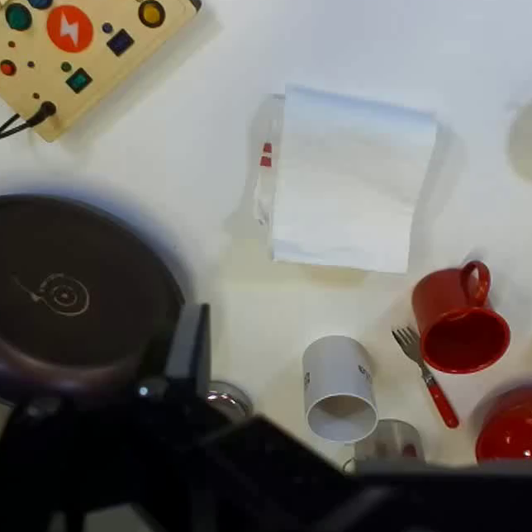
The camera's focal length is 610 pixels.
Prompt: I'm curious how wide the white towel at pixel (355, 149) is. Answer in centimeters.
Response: 14.2

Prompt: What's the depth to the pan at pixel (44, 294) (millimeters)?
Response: 721

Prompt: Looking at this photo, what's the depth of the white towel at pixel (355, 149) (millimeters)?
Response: 580

